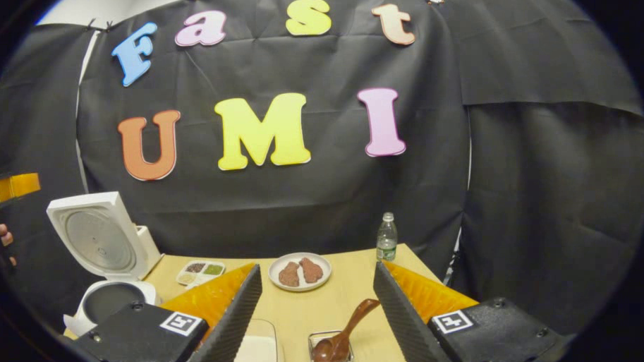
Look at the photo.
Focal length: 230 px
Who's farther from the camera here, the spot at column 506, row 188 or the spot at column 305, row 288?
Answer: The spot at column 506, row 188
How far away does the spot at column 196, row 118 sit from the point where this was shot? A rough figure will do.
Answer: 73 cm
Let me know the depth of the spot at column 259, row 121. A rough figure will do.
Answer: 79 cm
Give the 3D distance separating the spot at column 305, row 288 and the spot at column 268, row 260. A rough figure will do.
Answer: 23 cm
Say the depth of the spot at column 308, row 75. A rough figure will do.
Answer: 80 cm
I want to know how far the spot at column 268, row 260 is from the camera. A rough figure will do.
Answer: 74 cm
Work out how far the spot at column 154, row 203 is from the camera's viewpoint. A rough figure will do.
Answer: 73 cm
